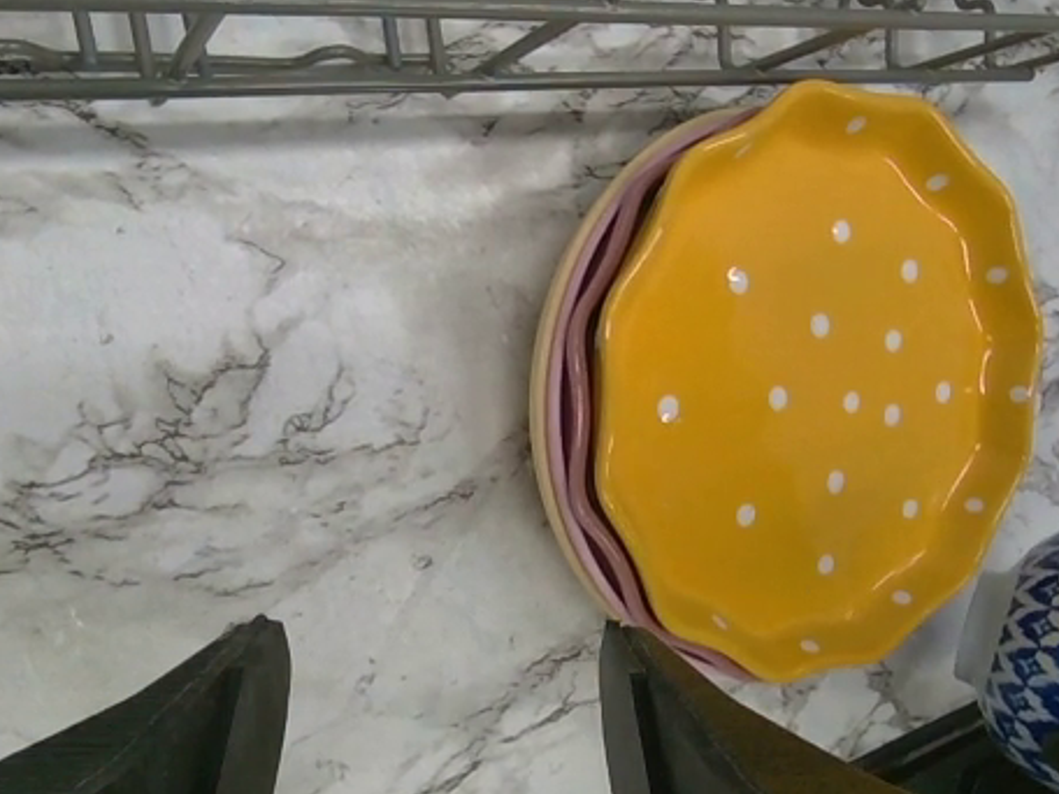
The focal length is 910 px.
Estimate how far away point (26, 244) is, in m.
0.233
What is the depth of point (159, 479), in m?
0.259
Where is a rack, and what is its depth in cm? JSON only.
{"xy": [3, 31], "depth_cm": 22.3}
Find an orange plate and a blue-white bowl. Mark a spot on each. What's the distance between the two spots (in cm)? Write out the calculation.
Orange plate: at (818, 323), depth ≈ 31.0 cm
Blue-white bowl: at (1046, 658), depth ≈ 33.0 cm
Gap in the image plane ≈ 14.9 cm
Depth gap = 33.0 - 31.0 = 2.0 cm
Straight-line distance = √(gap in the image plane² + depth gap²) = √(14.9² + 2.0²) = 15.0 cm
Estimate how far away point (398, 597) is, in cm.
30.4
